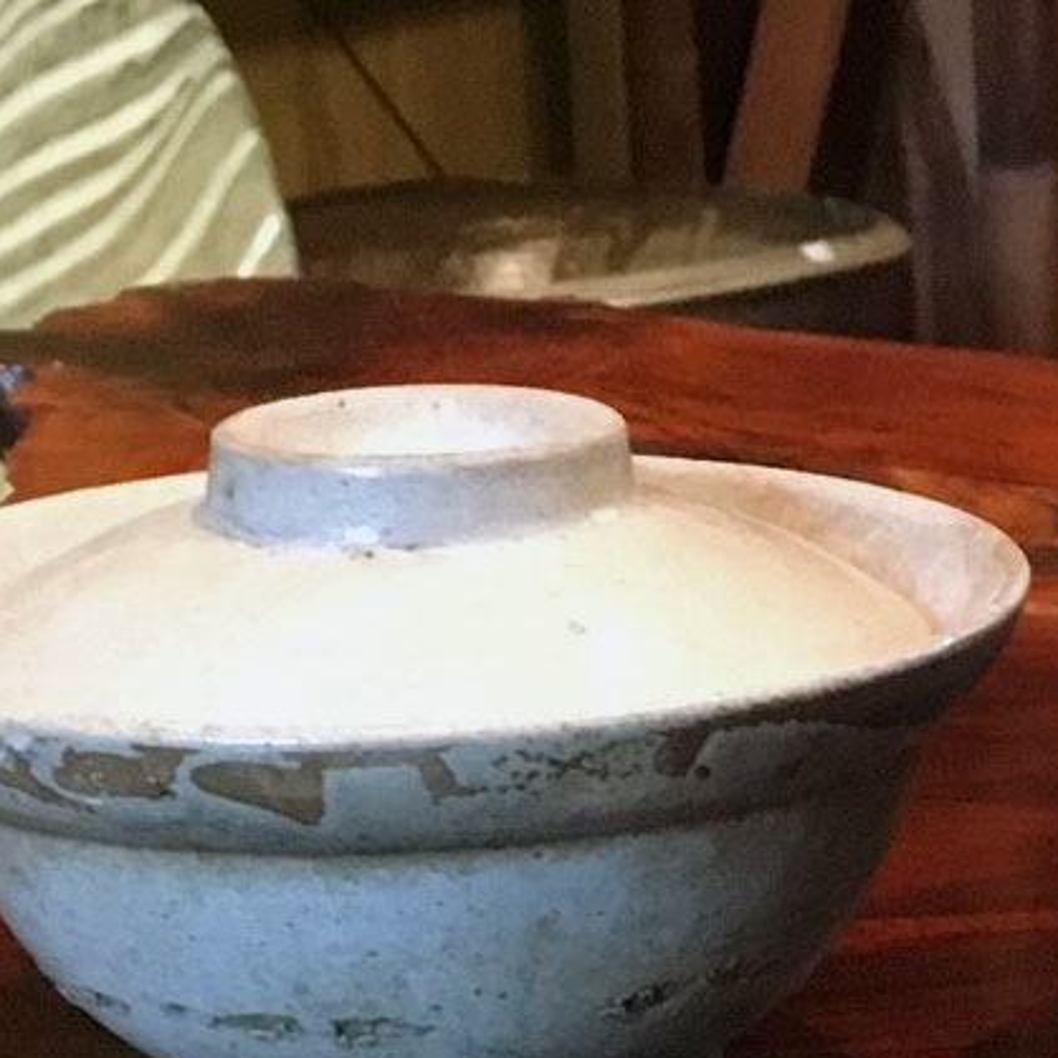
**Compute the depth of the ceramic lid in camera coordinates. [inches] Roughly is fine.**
19 inches

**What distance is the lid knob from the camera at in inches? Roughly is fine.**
20 inches

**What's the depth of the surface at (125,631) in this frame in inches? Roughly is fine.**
19 inches

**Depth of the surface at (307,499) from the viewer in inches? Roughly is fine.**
20 inches

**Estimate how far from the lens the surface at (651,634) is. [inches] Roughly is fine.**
19 inches

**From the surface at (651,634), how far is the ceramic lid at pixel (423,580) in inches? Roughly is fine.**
1 inch

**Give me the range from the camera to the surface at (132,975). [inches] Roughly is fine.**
19 inches

